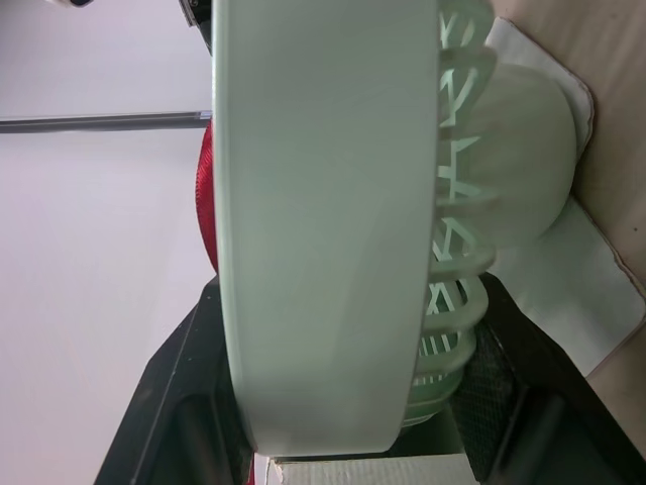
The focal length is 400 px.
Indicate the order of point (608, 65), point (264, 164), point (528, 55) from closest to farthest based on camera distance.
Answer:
point (264, 164) → point (608, 65) → point (528, 55)

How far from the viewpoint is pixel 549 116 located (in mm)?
107

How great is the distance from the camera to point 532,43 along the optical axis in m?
0.121

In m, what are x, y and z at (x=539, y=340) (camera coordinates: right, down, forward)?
(0.036, 0.016, 0.066)

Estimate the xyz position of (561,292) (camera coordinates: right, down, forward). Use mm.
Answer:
(66, 14, 110)

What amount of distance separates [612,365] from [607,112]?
0.202 ft

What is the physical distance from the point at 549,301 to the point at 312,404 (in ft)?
0.281

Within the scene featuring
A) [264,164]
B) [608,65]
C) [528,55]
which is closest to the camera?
[264,164]

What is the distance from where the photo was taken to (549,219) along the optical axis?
4.43 inches

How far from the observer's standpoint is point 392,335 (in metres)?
0.058

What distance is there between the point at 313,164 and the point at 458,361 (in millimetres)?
39

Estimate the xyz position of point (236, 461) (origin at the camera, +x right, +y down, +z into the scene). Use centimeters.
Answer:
(-1.4, 3.5, 6.3)

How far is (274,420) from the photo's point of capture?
0.063 meters

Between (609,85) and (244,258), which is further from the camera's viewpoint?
(609,85)

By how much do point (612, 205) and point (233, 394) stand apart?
0.314 feet

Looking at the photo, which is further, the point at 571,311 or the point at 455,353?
the point at 571,311

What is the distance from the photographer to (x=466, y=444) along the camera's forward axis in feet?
0.236

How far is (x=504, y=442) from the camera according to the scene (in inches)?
2.44

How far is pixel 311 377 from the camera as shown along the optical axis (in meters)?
0.059

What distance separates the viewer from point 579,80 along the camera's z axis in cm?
10.3

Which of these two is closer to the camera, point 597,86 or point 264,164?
point 264,164
